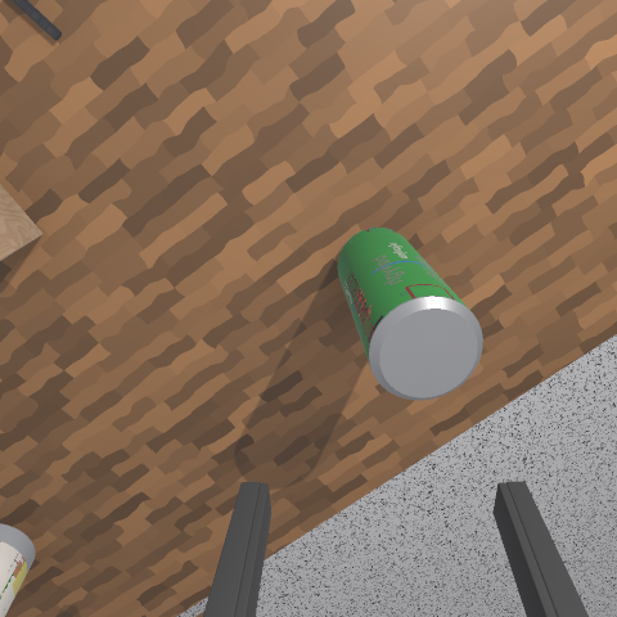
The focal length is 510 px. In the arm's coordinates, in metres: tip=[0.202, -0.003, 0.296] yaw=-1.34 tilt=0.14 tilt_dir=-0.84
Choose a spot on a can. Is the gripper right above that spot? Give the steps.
Can: at (408, 316)
Spot straight below the gripper: (320, 265)
Offset right in the picture ≈ 0.027 m
Offset up in the picture ≈ 0.019 m (as if seen from straight overhead; perspective puts the point's pixel below the landing spot)
Picture right, in the arm's axes = (cos(yaw), sin(yaw)) = (cos(-1.34), sin(-1.34)) = (0.229, -0.973)
Picture up, in the arm's axes = (-sin(yaw), cos(yaw)) = (0.973, 0.229)
Move = offset right × picture right + offset up × picture up = 0.027 × (0.229, -0.973) + 0.019 × (0.973, 0.229) = (0.025, -0.022) m
Goal = tip + move = (0.202, -0.003) + (0.025, -0.022) = (0.227, -0.025) m
Length of the move = √(0.025² + (-0.022)²) = 0.033 m
Lined up (within 0.02 m)? 0.033 ≥ 0.02, so no
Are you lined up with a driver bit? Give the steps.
Driver bit: at (39, 18)
Spot straight below the gripper: (320, 265)
Offset right in the picture ≈ -0.146 m
Offset up in the picture ≈ 0.147 m
Picture right, in the arm's axes = (cos(yaw), sin(yaw)) = (cos(-1.34), sin(-1.34)) = (0.229, -0.973)
Picture up, in the arm's axes = (-sin(yaw), cos(yaw)) = (0.973, 0.229)
Move = offset right × picture right + offset up × picture up = -0.146 × (0.229, -0.973) + 0.147 × (0.973, 0.229) = (0.110, 0.176) m
Goal = tip + move = (0.202, -0.003) + (0.110, 0.176) = (0.312, 0.173) m
Length of the move = √(0.110² + 0.176²) = 0.208 m
Lined up (within 0.02 m)? 0.208 ≥ 0.02, so no
